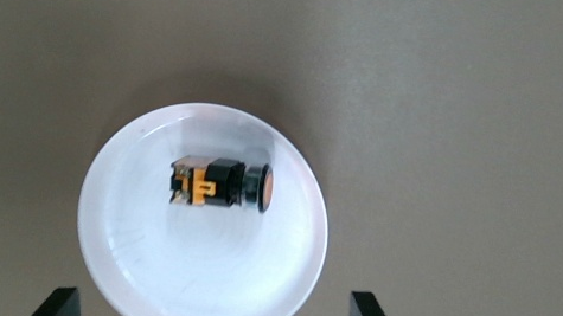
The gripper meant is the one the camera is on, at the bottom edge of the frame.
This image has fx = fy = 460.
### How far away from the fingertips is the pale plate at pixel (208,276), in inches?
7.8

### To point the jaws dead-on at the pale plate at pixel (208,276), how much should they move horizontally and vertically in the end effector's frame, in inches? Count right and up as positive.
(-0.8, -2.8)

